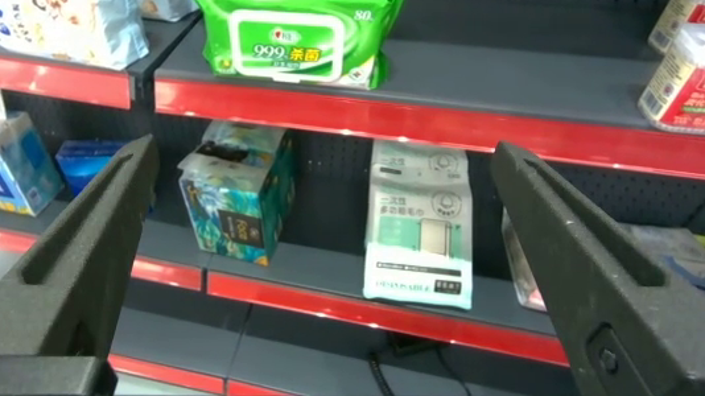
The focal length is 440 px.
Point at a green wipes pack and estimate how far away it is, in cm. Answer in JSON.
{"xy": [296, 27], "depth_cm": 41.6}
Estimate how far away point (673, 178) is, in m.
0.747
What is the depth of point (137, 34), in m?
0.496
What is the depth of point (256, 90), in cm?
46.6
